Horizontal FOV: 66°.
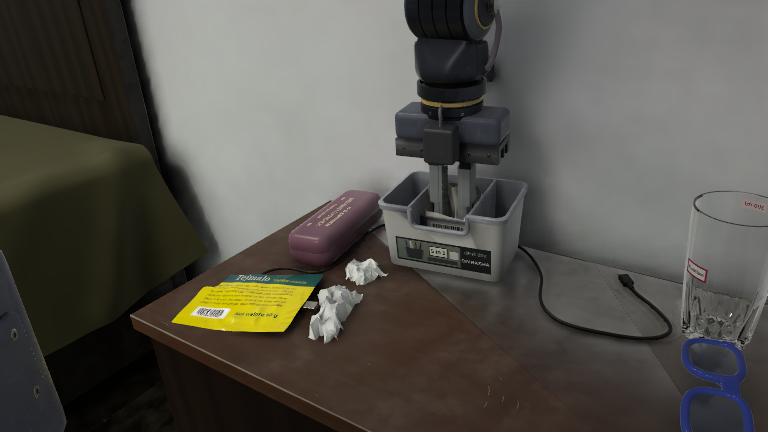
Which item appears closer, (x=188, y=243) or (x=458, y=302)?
(x=458, y=302)

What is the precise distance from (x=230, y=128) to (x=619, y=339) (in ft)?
2.225

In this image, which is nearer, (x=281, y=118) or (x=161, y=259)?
(x=281, y=118)

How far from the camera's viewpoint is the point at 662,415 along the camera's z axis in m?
0.443

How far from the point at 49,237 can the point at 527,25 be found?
0.739 meters

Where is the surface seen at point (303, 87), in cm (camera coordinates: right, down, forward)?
(-11.4, -18.2, 82.9)

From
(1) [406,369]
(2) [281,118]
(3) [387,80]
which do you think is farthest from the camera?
(2) [281,118]

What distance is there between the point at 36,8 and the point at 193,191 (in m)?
0.422

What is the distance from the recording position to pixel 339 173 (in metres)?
0.854

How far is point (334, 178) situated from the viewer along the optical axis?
33.99 inches

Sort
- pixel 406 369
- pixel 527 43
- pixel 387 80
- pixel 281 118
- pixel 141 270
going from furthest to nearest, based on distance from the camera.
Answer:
pixel 141 270 > pixel 281 118 > pixel 387 80 > pixel 527 43 > pixel 406 369

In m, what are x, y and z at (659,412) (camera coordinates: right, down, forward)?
(0.210, 0.149, 0.446)

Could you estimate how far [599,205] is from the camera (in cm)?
64.6

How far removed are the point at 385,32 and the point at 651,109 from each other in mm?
319

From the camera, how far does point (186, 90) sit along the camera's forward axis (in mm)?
982

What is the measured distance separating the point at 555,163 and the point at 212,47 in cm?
55.7

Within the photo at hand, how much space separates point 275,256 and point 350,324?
17.7 centimetres

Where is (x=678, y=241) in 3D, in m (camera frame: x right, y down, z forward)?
(0.307, 0.027, 0.611)

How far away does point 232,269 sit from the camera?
68.6cm

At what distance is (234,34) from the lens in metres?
0.866

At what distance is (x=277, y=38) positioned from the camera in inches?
32.32

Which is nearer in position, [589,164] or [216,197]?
[589,164]

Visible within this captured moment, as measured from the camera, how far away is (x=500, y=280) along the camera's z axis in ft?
2.062
